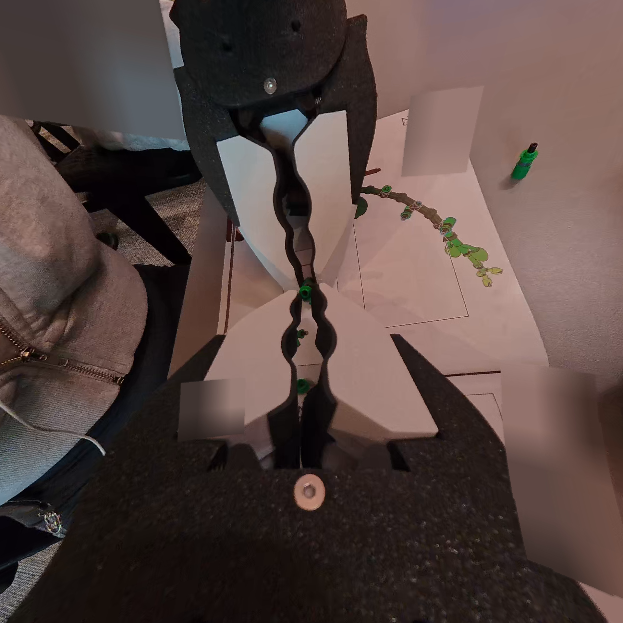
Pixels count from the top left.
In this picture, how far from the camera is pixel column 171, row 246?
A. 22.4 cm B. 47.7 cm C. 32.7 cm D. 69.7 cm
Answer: B
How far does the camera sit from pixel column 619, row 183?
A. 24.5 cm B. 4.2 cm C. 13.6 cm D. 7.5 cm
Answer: C
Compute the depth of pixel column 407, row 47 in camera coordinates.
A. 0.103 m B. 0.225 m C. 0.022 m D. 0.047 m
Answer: B
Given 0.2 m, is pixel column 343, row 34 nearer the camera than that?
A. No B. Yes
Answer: B
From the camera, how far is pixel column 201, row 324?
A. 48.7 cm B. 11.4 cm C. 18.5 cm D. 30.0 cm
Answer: C
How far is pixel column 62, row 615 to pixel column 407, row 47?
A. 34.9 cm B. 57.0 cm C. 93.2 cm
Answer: A
